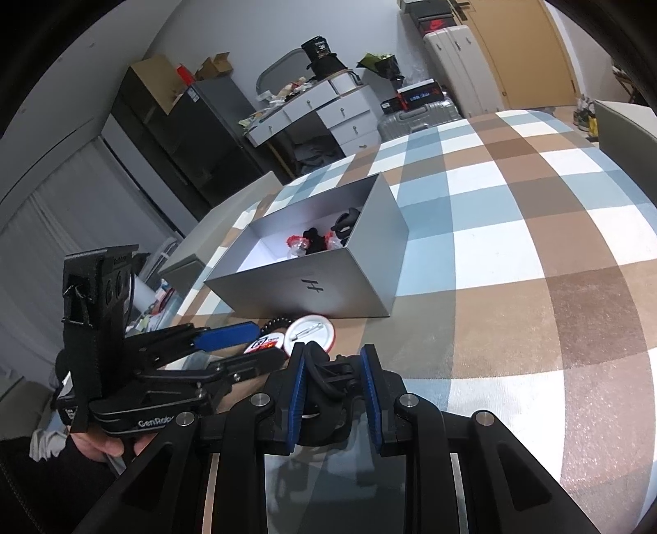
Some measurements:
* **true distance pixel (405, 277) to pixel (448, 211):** 8.5 cm.
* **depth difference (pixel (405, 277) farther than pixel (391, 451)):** 12.6 cm.
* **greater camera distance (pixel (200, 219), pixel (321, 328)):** Pixel (200, 219).
